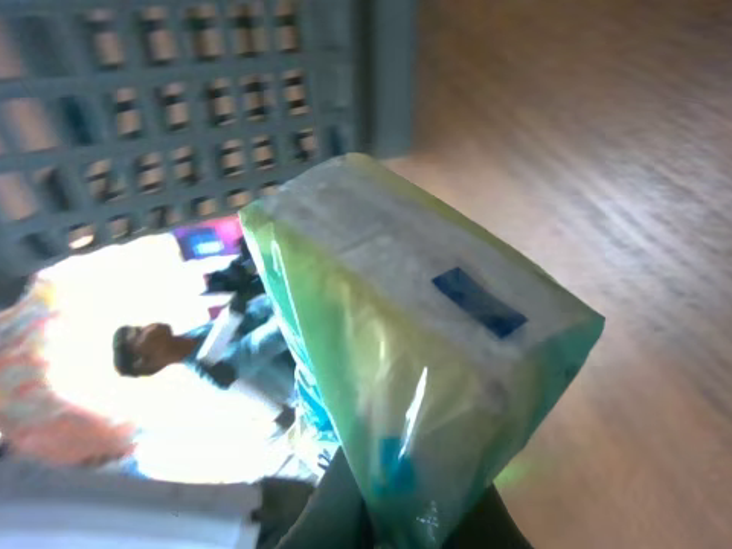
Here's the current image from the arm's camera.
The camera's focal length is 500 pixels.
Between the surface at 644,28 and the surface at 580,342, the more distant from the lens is the surface at 644,28.
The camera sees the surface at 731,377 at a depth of 12.5 cm.
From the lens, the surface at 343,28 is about 28.1 cm away.
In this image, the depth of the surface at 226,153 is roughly 30.7 cm.
